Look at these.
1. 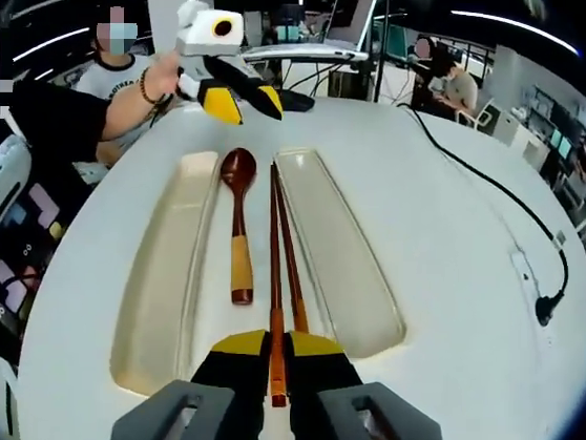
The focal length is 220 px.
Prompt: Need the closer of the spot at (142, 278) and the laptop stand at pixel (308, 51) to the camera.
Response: the spot at (142, 278)

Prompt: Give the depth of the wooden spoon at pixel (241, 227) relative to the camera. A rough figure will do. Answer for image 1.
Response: ~18 cm

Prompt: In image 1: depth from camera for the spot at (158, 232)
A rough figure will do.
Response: ~18 cm

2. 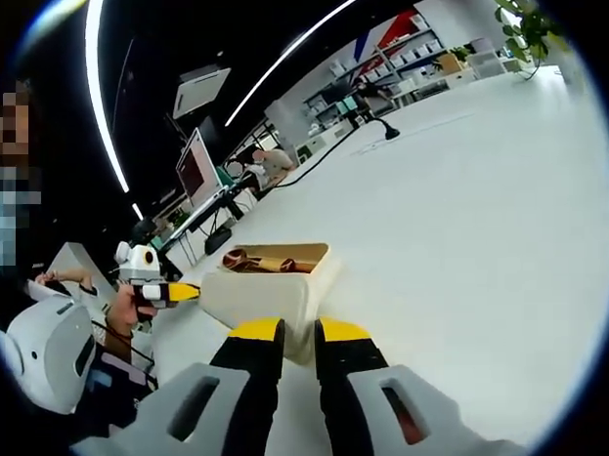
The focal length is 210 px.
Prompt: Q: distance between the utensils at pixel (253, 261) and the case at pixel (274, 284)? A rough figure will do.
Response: ~10 cm

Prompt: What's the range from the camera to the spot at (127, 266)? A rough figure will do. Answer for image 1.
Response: ~15 cm

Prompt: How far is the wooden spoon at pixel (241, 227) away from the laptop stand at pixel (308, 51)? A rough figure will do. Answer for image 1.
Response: ~40 cm

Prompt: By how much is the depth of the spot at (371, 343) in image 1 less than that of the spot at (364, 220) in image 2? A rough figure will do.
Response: 9 cm

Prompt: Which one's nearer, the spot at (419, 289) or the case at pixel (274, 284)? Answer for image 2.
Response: the spot at (419, 289)

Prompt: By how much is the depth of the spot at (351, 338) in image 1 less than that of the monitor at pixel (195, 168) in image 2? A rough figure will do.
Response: 57 cm

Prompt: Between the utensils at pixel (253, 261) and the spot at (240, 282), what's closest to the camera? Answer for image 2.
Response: the spot at (240, 282)

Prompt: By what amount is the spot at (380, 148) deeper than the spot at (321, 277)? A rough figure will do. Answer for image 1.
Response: ~14 cm

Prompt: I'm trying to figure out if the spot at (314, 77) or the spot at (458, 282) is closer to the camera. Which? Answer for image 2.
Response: the spot at (458, 282)

